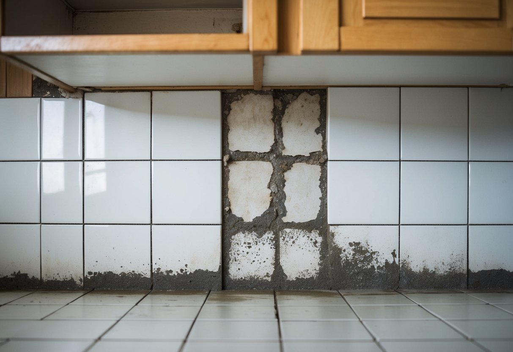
Depth reading at the exposed concrete patch near (302, 125)? Measure in m. 0.946 metres
Measure the straight-line distance from the exposed concrete patch near (302, 125) to the square ceramic tile near (411, 329). Measure in m. 0.440 metres
Quick one: depth of the white wall tile near (363, 123)? Measure in m. 0.939 metres
Q: distance between the white wall tile near (363, 123) and pixel (489, 178)? Measure in m. 0.289 metres
Relative to the square ceramic tile near (411, 329), how far back does pixel (354, 257) sit? Measure in m. 0.202 metres
Of pixel (390, 33) and pixel (489, 178), which is a longer way from the camera? Pixel (489, 178)
